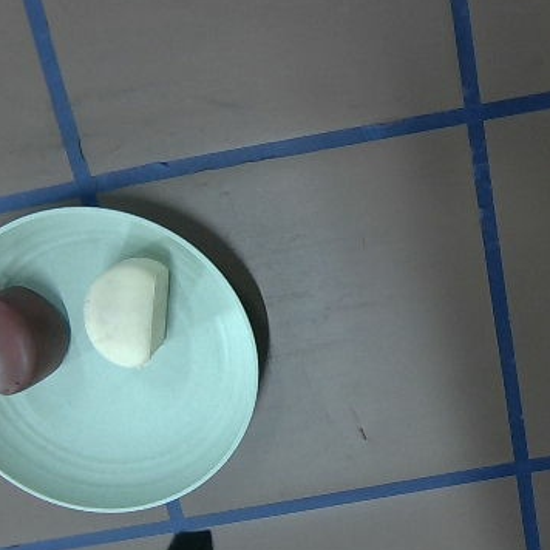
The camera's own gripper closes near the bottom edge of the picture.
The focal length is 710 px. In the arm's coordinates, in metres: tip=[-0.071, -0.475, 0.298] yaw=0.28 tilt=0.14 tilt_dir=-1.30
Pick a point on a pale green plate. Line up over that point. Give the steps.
Pale green plate: at (101, 437)
Where the gripper would land: (391, 268)
Offset right in the image ≈ -0.193 m
Offset up in the image ≈ -0.112 m
Image right, in the arm's axes = (cos(yaw), sin(yaw)) = (cos(0.28), sin(0.28)) = (0.961, 0.276)
Image up, in the arm's axes = (-sin(yaw), cos(yaw)) = (-0.276, 0.961)
Move = offset right · image right + offset up · image up = -0.193 · (0.961, 0.276) + (-0.112) · (-0.276, 0.961) = (-0.155, -0.161) m
New position = tip + move = (-0.071, -0.475) + (-0.155, -0.161) = (-0.226, -0.636) m
Distance to move = √((-0.155)² + (-0.161)²) = 0.223 m
Lined up before moving (within 0.02 m)? 0.223 ≥ 0.02, so no
